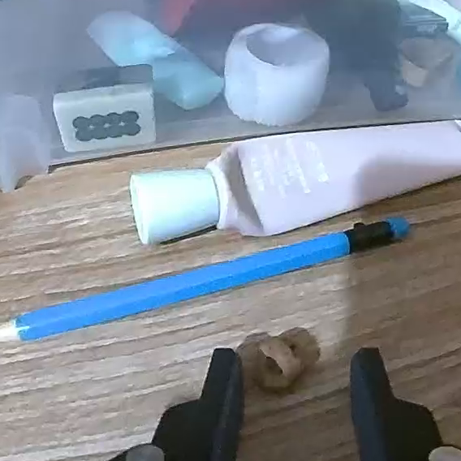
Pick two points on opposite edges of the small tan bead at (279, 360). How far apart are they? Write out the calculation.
Actual size ≈ 1.6 cm
Edge pixels: (276, 334), (283, 392)
Size in pixels = √((283 - 276)² + (392 - 334)²) = 58 px
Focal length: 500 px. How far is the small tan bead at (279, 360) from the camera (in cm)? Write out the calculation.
Distance = focal length · actual size / size in pixels = 500 · 1.6 / 58 = 13.8 cm
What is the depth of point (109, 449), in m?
0.11
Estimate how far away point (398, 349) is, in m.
0.14
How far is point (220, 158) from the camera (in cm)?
15.2
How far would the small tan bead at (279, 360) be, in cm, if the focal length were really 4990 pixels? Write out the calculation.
Distance = focal length · actual size / size in pixels = 4990 · 1.6 / 58 = 137.7 cm
